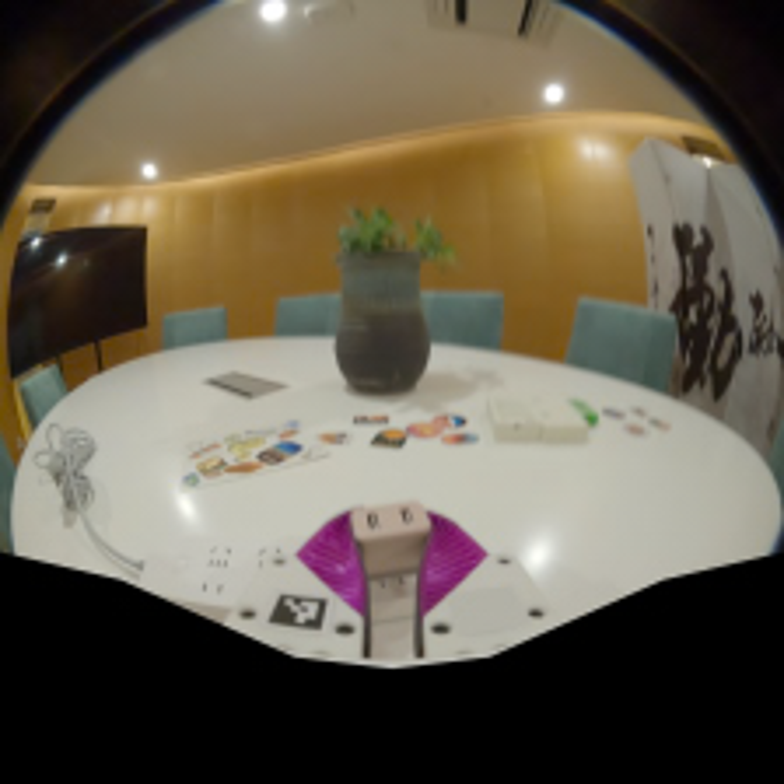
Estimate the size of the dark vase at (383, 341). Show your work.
Actual size ≈ 26.0 cm
Edges: (383, 253), (383, 390)
Apparent size = 390 − 253 = 137 px
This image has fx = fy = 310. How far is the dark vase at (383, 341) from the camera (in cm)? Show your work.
Depth = focal length × actual size ÷ apparent size = 310 × 26.0 ÷ 137 = 58.8 cm
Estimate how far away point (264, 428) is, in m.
0.481
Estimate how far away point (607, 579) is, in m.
0.164
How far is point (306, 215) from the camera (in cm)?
281.4
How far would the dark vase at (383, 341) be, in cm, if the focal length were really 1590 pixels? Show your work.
Depth = focal length × actual size ÷ apparent size = 1590 × 26.0 ÷ 137 = 301.8 cm
